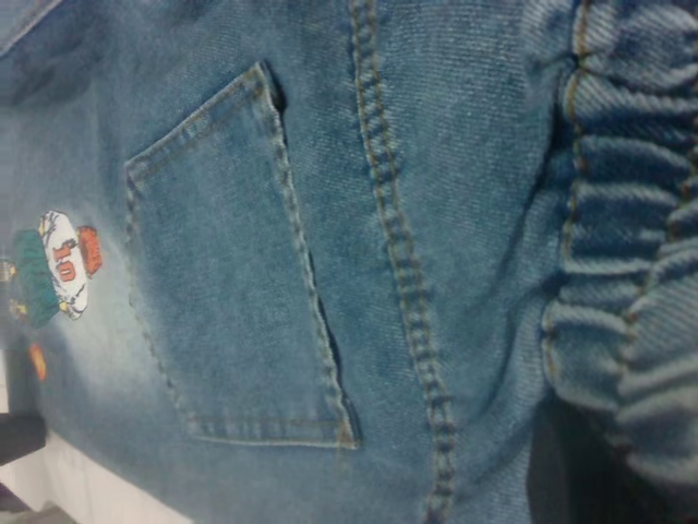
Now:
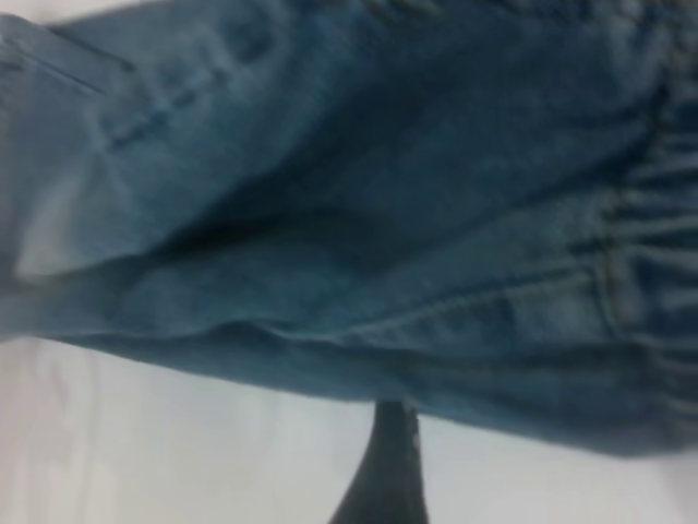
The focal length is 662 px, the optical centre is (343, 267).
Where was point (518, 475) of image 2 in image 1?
out of view
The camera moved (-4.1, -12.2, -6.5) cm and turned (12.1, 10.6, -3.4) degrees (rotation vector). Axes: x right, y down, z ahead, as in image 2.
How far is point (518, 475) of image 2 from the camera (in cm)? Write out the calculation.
Same point in image 1: out of view, so can't triangulate
Depth by eye ≈ 21.1 cm
